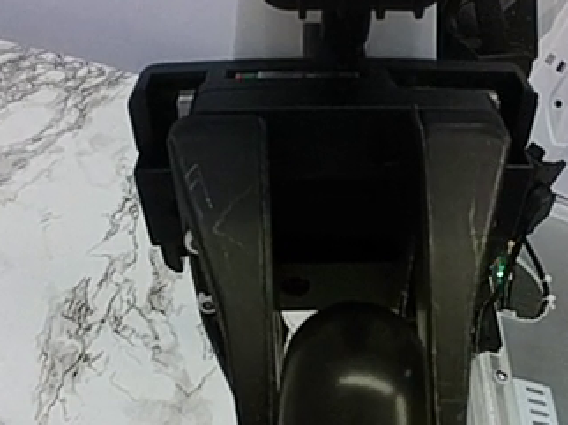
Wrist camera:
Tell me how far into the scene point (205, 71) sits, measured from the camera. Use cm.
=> 14.6
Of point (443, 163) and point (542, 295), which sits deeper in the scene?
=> point (542, 295)
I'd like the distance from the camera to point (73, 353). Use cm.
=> 34.5
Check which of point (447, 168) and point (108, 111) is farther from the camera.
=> point (108, 111)
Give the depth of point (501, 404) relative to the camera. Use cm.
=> 41.1
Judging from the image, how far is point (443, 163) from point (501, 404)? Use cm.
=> 35.9
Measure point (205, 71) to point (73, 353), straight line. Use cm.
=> 25.8
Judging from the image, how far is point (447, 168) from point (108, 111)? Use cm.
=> 49.2
